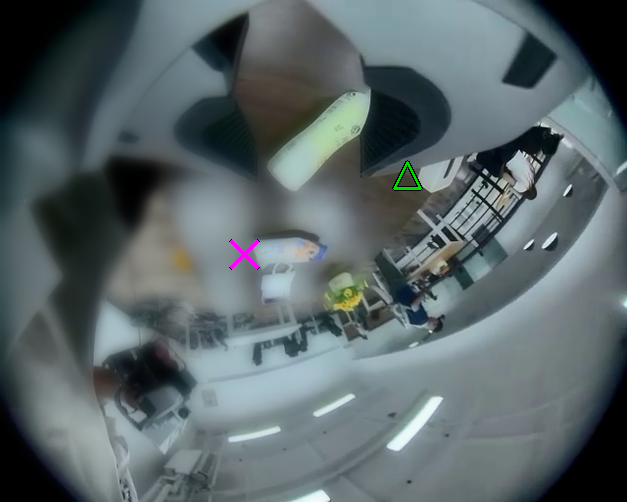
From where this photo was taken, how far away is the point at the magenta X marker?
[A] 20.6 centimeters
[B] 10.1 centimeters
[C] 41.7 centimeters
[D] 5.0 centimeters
C
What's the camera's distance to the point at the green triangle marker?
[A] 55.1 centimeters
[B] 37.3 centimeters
B
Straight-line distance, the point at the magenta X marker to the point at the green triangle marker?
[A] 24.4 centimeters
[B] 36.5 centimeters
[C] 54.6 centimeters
C
